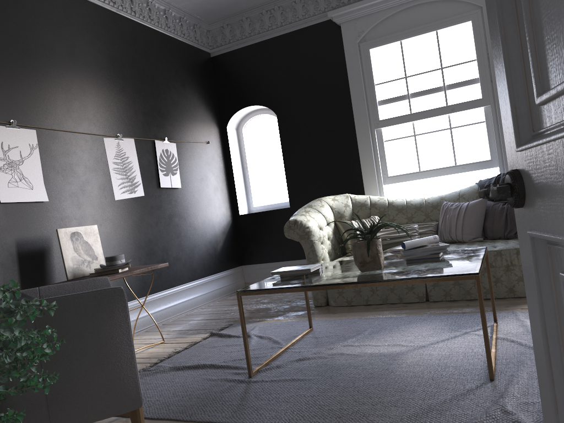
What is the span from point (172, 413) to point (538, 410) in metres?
1.82

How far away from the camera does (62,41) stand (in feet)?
15.6

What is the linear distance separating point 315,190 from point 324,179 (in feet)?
0.63

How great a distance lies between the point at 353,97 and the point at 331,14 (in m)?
1.07

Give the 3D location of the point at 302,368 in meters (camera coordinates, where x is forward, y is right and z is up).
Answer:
(3.14, 0.13, -0.95)

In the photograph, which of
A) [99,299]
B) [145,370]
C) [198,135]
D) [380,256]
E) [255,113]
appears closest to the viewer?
[99,299]

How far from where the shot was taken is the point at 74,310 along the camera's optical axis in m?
2.03

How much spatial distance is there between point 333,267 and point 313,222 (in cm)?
167

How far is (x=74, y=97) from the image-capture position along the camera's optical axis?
4804 millimetres

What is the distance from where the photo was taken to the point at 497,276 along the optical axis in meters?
4.29

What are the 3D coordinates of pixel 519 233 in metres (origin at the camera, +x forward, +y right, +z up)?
(1.03, 0.50, -0.03)

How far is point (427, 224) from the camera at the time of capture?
534cm

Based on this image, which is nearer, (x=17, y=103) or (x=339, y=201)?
(x=17, y=103)

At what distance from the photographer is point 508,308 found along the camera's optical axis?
3.91 meters

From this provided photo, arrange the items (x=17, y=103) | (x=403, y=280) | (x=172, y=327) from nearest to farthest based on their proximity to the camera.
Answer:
1. (x=403, y=280)
2. (x=17, y=103)
3. (x=172, y=327)

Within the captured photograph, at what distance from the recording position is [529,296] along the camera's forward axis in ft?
3.34

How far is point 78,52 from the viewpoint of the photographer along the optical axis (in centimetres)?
493

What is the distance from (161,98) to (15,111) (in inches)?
83.2

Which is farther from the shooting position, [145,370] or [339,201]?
[339,201]

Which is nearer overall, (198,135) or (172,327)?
(172,327)

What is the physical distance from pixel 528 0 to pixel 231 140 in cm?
663

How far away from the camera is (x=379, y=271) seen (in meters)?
3.04

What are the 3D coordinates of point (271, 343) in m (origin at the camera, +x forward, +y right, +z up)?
(3.84, -0.08, -0.97)
